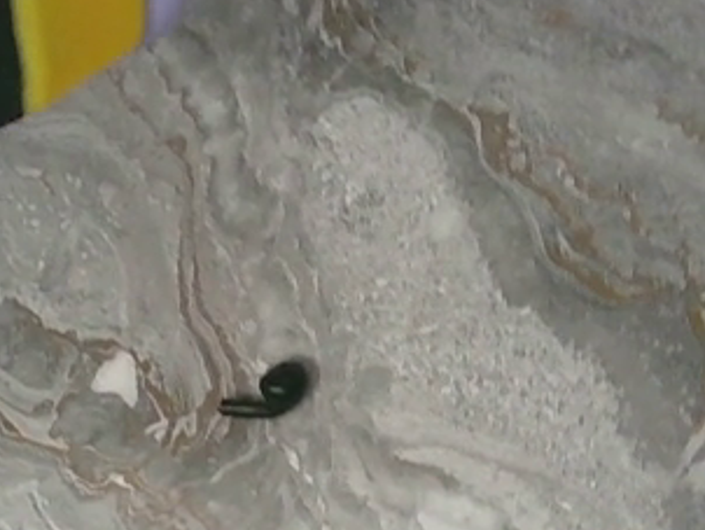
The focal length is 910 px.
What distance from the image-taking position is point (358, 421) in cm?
28.1

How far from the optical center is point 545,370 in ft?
0.873

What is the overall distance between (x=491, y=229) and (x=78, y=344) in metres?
0.156

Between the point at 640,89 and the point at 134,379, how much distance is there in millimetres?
190

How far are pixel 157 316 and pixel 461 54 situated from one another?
13.7 cm

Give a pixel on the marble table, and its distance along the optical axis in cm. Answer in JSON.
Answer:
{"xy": [699, 164], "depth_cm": 27.2}

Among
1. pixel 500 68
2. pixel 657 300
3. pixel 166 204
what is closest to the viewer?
pixel 657 300

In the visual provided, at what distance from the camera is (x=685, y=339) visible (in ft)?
0.838

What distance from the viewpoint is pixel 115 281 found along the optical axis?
33.6cm

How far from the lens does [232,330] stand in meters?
0.310

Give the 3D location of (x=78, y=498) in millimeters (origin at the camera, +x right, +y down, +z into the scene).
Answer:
(-97, 82, 309)

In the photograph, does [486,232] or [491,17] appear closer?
[486,232]

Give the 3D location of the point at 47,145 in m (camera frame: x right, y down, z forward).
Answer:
(-0.125, -0.049, 0.374)

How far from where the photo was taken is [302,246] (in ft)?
1.022

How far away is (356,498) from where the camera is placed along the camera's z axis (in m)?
0.273

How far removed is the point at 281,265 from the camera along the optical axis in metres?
0.312

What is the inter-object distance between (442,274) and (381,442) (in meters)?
0.056
